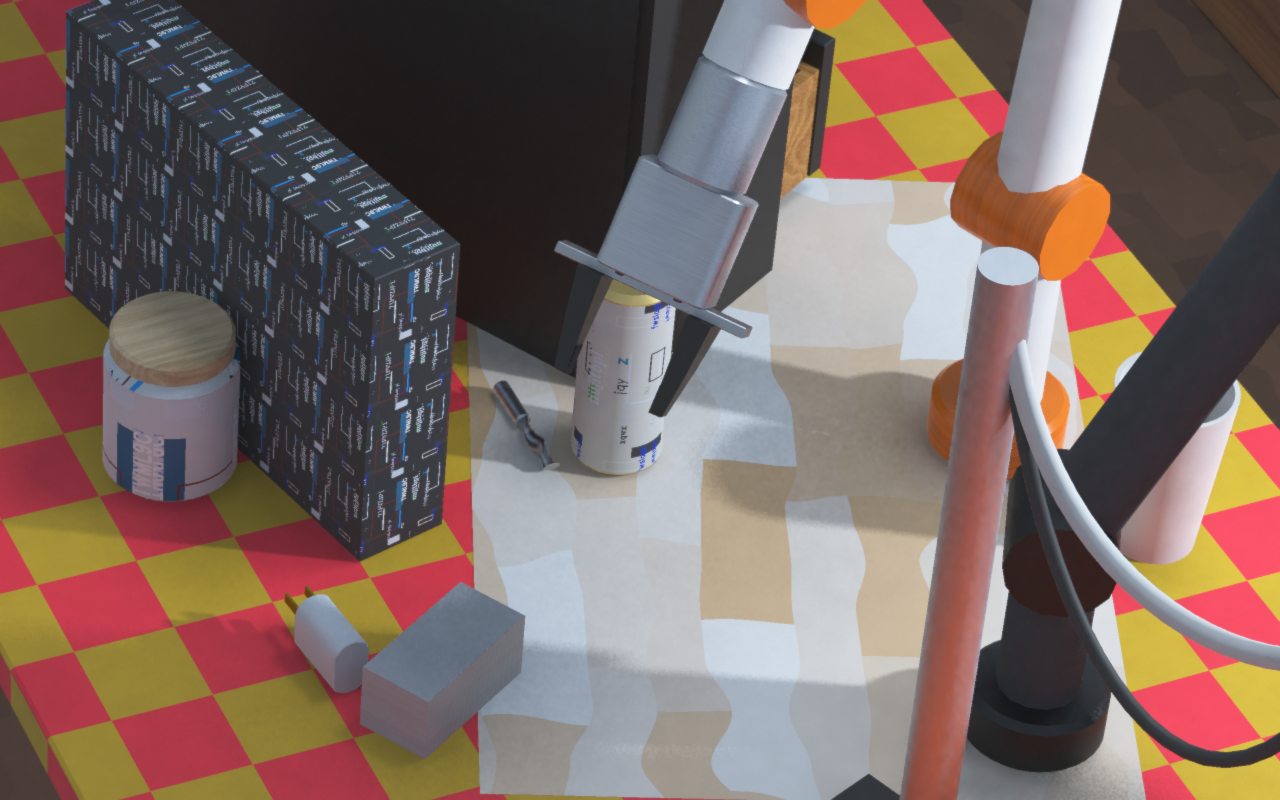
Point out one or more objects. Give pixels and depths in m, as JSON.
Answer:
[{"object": "block", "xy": [442, 670], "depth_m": 2.850}, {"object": "plug", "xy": [329, 641], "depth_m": 2.876}]

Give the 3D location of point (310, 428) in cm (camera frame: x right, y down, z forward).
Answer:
(-18.6, 1.6, 296.7)

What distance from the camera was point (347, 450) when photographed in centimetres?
294.2

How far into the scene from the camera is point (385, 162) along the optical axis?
10.251 ft

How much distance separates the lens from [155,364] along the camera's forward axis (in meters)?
2.942

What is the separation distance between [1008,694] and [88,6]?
2.173ft

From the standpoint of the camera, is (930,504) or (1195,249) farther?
(1195,249)

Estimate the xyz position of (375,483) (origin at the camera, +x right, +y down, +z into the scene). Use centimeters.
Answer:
(-14.8, 4.7, 294.7)

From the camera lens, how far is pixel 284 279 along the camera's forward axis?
2.928 meters

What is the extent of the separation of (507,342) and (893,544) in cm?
27.8

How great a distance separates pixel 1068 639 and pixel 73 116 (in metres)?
0.669

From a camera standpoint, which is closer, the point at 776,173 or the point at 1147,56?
the point at 776,173

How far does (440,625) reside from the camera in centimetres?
287.8

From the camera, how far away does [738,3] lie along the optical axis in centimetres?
269.3

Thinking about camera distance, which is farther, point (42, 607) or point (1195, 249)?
point (1195, 249)

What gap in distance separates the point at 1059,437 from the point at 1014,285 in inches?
21.52

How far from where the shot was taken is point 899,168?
10.832ft

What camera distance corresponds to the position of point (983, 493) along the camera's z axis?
8.602 ft
